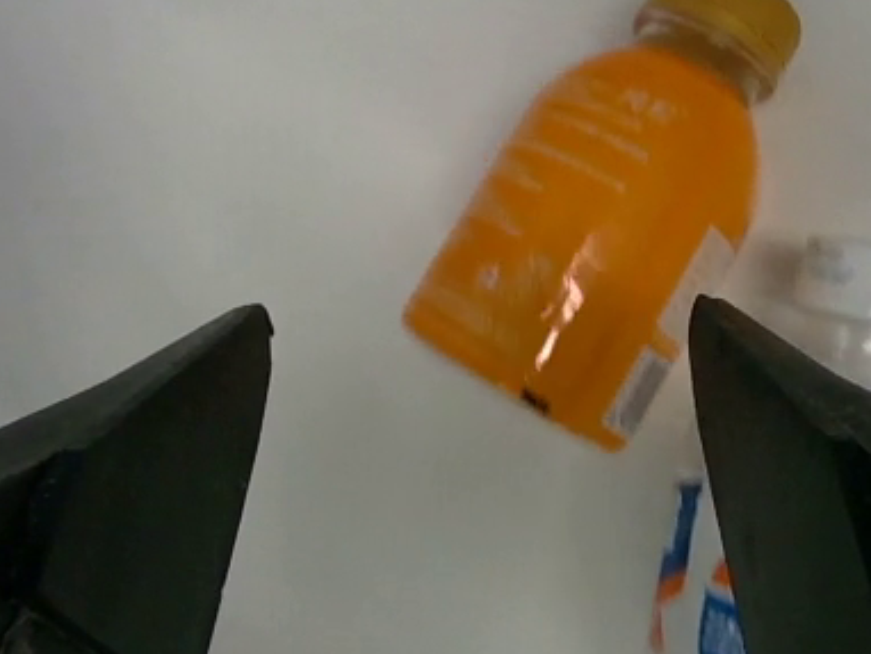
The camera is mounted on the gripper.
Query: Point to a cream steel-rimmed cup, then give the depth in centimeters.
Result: I can't spot any cream steel-rimmed cup.
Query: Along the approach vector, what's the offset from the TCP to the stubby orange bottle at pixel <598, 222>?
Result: 4.3 centimeters
